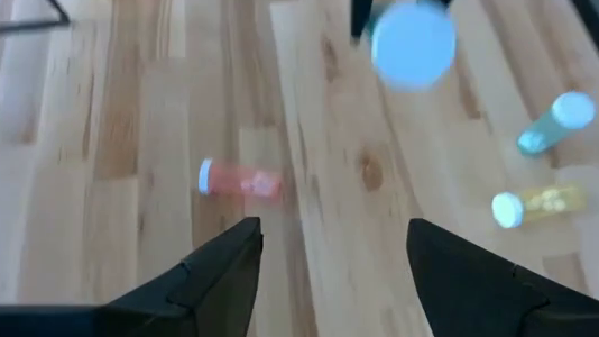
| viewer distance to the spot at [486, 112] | 0.326 meters |
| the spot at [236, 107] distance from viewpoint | 0.333 meters |
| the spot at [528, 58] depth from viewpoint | 0.348 meters |
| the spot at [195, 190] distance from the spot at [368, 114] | 0.165 meters |
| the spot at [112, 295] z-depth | 0.273 meters |
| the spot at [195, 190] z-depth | 0.304 meters |
